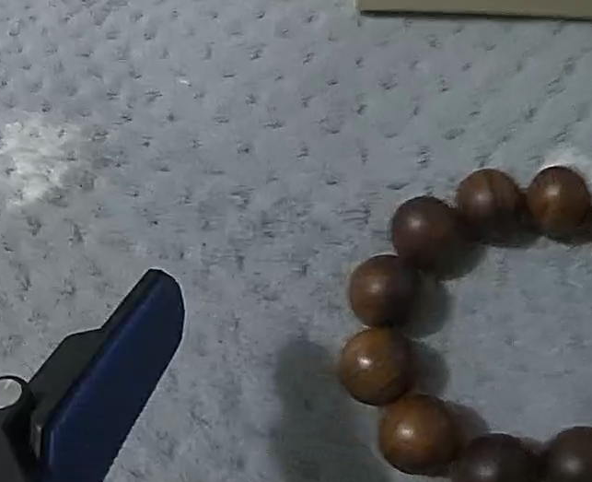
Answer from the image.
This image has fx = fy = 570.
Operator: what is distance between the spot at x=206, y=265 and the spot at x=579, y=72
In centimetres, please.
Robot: It's about 13.5 centimetres.
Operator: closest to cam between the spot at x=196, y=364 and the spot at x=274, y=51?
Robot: The spot at x=196, y=364 sits closer.
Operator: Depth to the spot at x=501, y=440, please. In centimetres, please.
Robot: It's 11.8 centimetres away.
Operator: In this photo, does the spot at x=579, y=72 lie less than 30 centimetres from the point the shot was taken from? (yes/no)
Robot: yes
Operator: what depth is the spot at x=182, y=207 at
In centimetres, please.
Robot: 17.1 centimetres, roughly.
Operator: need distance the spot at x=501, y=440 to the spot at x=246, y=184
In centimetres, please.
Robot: It's about 10.1 centimetres.
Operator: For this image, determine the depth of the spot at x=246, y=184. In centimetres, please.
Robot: It's 17.1 centimetres away.
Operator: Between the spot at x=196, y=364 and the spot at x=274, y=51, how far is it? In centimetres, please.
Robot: Somewhere around 10.9 centimetres.
